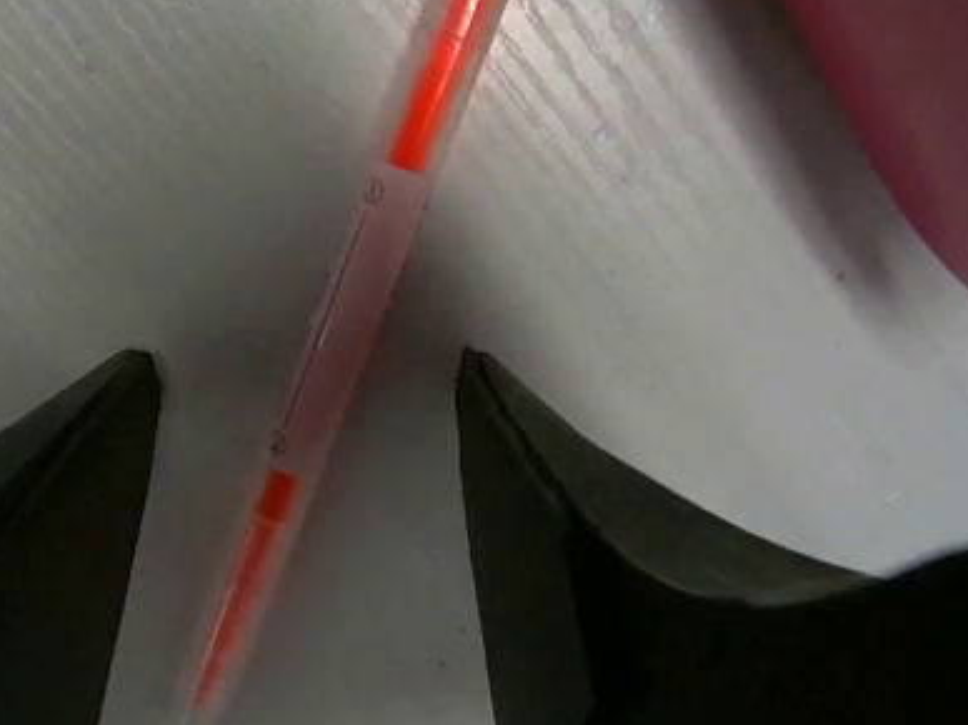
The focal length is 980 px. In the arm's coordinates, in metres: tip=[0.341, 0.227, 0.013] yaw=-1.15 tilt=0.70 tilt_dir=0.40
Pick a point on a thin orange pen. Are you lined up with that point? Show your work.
Thin orange pen: at (371, 213)
Going straight down, the gripper lands at: (304, 371)
Gap right in the image: about 0.010 m
Gap up in the image: about 0.025 m
Image right, in the arm's axes = (cos(yaw), sin(yaw)) = (cos(-1.15), sin(-1.15)) = (0.408, -0.913)
Image up, in the arm's axes = (-sin(yaw), cos(yaw)) = (0.913, 0.408)
Move = gap right * image right + gap up * image up = 0.010 * (0.408, -0.913) + 0.025 * (0.913, 0.408) = (0.027, 0.001) m
Target = tip + move = (0.341, 0.227) + (0.027, 0.001) = (0.368, 0.228) m
Length of the move = sqrt(0.027^2 + 0.001^2) = 0.027 m
Lined up (within 0.02 m)? 0.027 >= 0.02, so no
